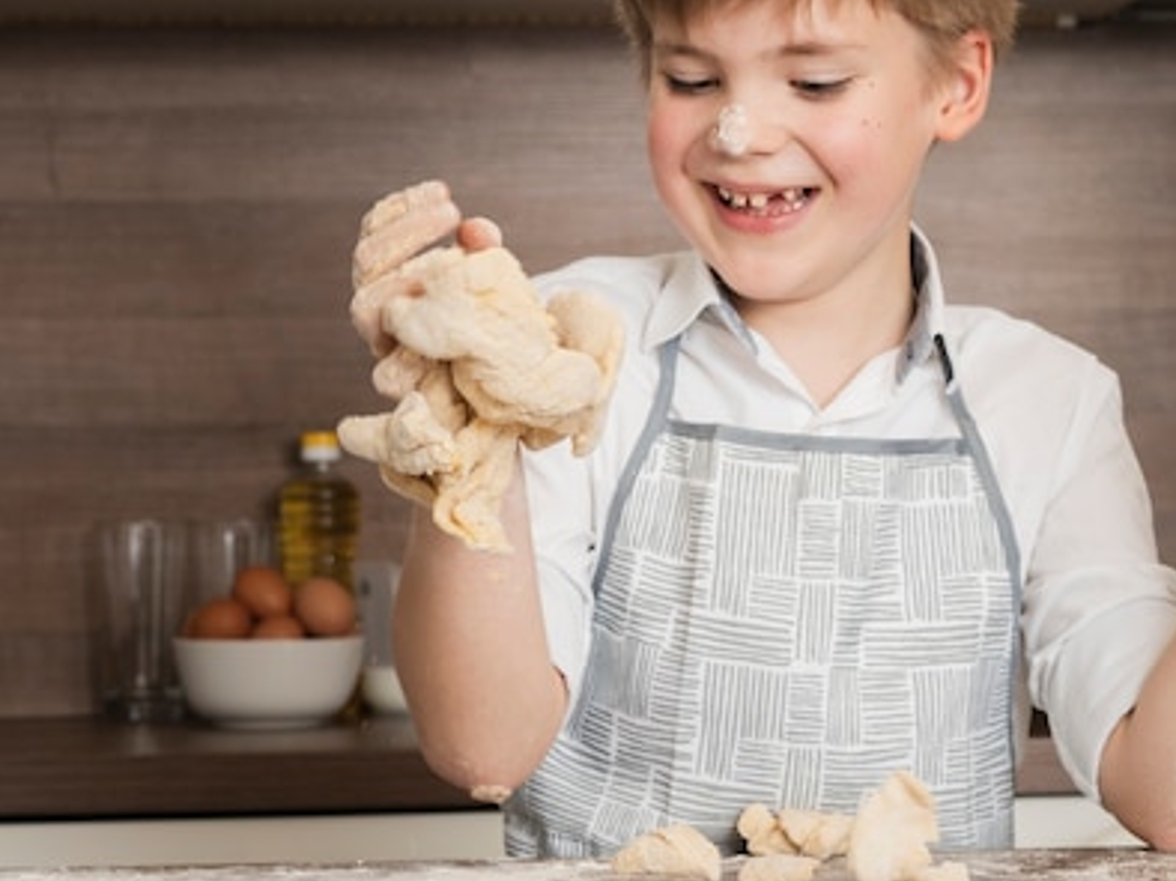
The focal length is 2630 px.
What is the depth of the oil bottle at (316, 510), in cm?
227.9
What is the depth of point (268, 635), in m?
2.072
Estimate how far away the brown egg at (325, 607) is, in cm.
210.5
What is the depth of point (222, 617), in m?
2.096
